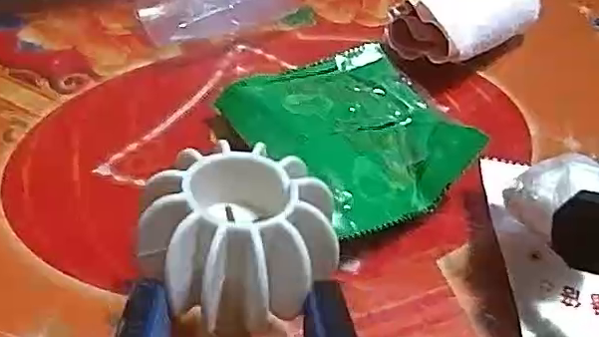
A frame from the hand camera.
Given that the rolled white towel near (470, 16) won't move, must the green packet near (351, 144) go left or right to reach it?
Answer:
Right.
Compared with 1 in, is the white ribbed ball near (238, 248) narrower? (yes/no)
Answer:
No.
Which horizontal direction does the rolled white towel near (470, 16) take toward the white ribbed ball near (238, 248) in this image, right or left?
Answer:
Left.
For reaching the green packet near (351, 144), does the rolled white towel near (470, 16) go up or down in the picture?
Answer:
Down.
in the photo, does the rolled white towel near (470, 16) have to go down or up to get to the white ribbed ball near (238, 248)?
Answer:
Down.
